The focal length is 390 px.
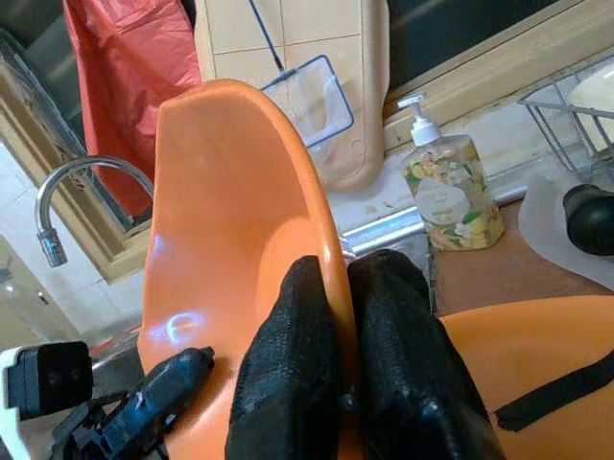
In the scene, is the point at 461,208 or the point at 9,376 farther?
the point at 461,208

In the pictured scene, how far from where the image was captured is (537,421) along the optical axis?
21.9 cm

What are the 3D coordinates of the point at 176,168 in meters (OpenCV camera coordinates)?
(-0.067, -0.030, 0.199)

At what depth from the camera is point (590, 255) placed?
30.1cm

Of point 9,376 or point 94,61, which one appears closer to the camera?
point 9,376

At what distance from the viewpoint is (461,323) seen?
28.1cm

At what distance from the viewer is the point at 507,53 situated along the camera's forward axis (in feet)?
1.644

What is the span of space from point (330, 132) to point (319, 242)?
468mm

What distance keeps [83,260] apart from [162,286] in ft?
2.372

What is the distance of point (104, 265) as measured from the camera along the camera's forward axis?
83.3 centimetres

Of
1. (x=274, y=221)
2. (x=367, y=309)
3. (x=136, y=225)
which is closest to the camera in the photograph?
(x=367, y=309)

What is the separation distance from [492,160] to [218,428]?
0.473 meters

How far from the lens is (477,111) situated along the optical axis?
1.663 ft

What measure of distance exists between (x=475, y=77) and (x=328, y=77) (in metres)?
0.195

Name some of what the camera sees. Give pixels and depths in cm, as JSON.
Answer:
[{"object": "soap bottle", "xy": [444, 195], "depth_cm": 42.6}]

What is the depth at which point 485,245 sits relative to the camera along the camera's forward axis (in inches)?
16.81

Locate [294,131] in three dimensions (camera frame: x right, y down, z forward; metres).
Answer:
(-0.003, -0.024, 0.098)

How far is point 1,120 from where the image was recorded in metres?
0.758
